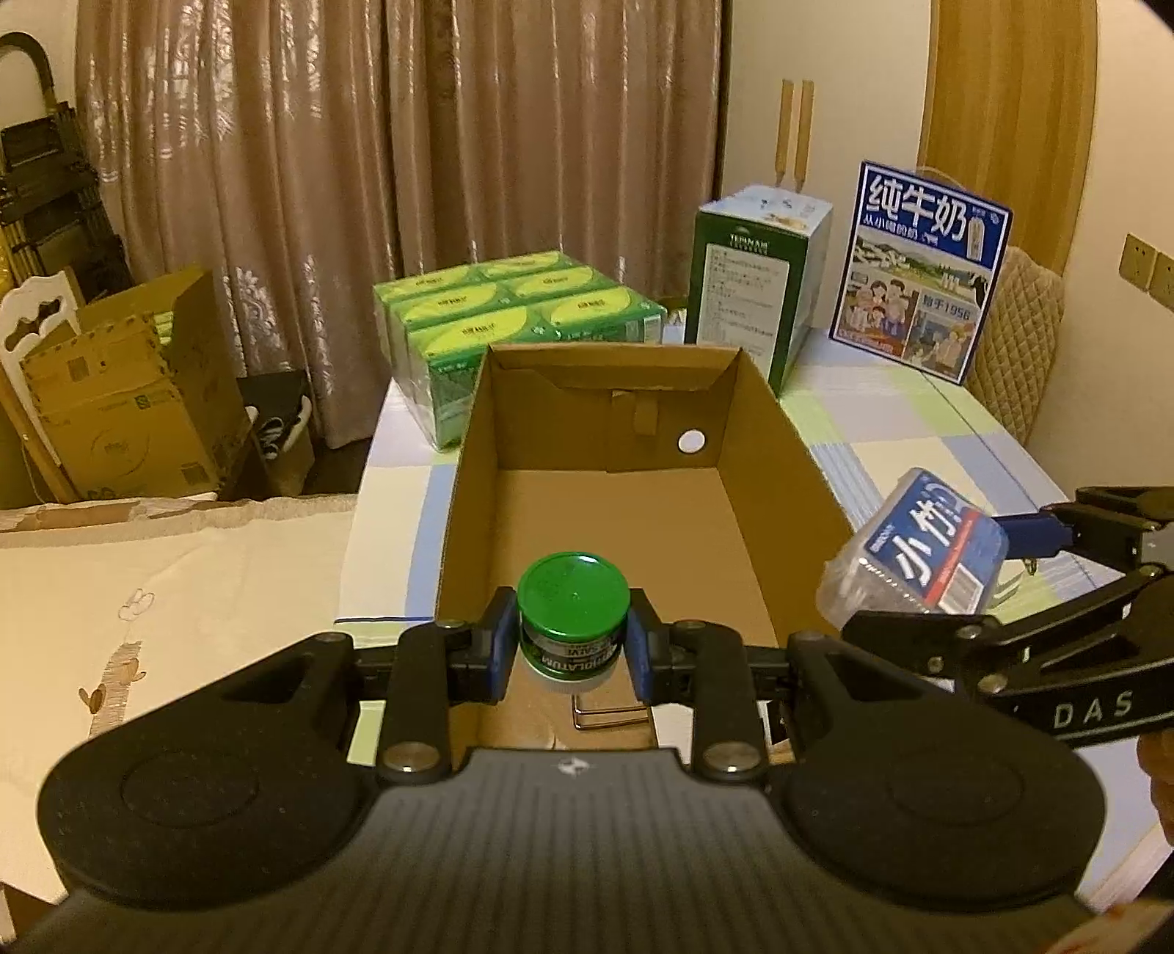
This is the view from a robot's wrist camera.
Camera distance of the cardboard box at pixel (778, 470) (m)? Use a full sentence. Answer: In camera coordinates, the cardboard box at pixel (778, 470) has a depth of 0.363 m.
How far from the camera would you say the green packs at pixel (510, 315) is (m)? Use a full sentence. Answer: The camera sees the green packs at pixel (510, 315) at a depth of 0.536 m.
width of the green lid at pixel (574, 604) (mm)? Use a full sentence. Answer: A gripper closing on the green lid at pixel (574, 604) needs an opening of about 28 mm.
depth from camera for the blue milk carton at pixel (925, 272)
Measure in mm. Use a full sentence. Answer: The blue milk carton at pixel (925, 272) sits 606 mm from the camera.
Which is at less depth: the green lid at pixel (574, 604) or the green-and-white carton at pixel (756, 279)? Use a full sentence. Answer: Of the two, the green lid at pixel (574, 604) and the green-and-white carton at pixel (756, 279), the one nearest the camera is the green lid.
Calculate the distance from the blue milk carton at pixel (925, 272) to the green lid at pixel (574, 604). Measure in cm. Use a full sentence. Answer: As the crow flies, the blue milk carton at pixel (925, 272) to the green lid at pixel (574, 604) is 74.0 cm.
